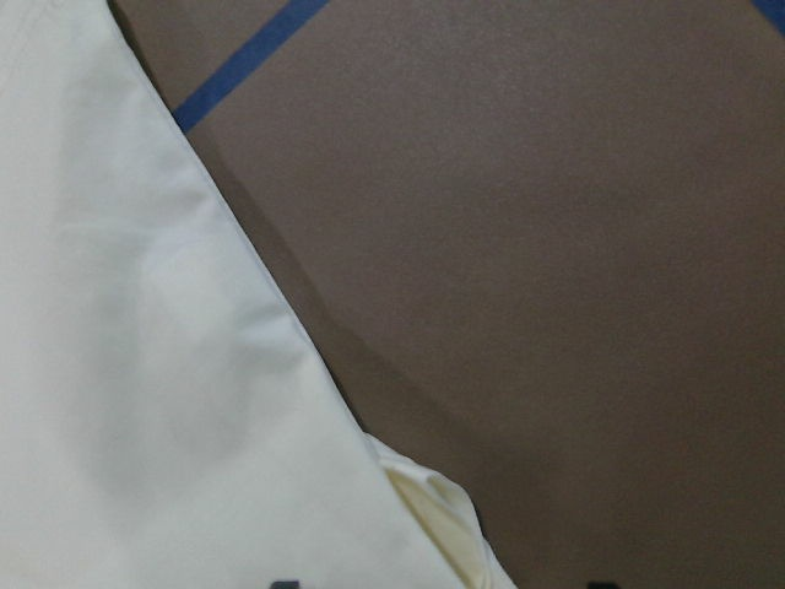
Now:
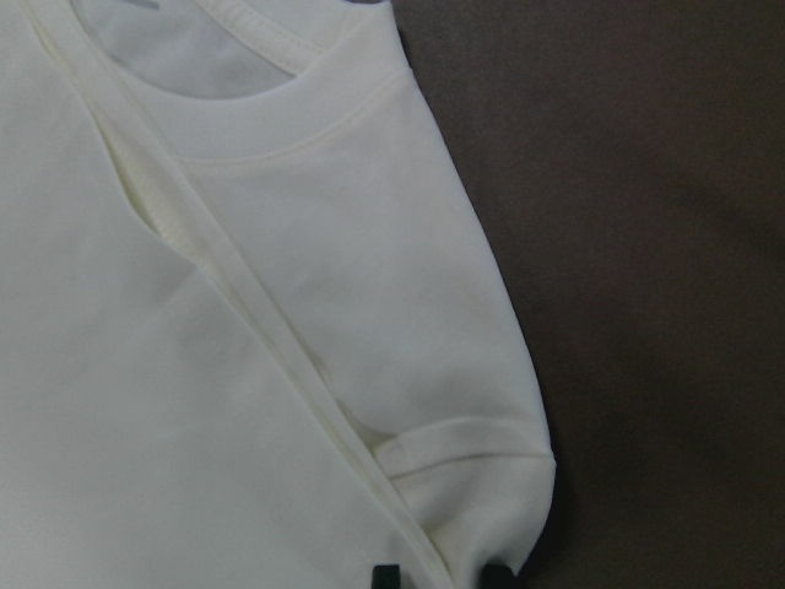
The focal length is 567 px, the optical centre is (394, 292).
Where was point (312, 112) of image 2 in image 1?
out of view
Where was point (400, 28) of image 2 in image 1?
out of view
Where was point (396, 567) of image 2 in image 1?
out of view
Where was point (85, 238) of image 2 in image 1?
out of view
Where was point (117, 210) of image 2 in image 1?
out of view
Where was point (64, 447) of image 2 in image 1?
out of view
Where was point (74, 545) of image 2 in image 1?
out of view
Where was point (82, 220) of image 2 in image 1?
out of view
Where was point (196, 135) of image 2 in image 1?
out of view
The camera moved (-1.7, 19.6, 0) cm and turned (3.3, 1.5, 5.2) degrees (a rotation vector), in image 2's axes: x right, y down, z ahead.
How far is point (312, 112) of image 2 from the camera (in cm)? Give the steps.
In image 1: out of view, so can't triangulate
Estimated depth: about 17.9 cm
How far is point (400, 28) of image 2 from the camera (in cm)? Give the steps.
In image 1: out of view, so can't triangulate
Estimated depth: about 17.5 cm
